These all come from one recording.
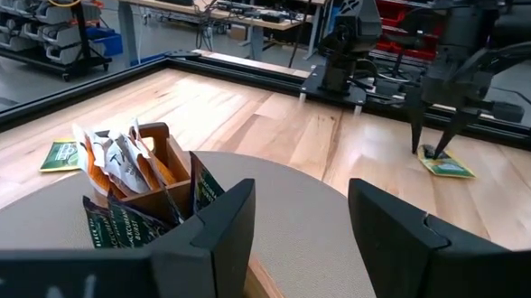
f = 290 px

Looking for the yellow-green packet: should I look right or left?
right
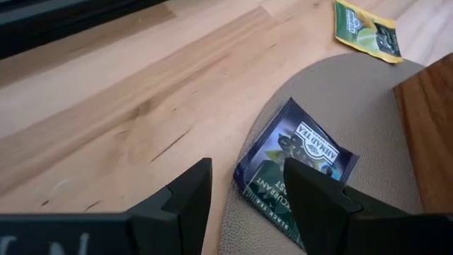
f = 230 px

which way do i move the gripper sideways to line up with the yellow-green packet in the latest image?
right
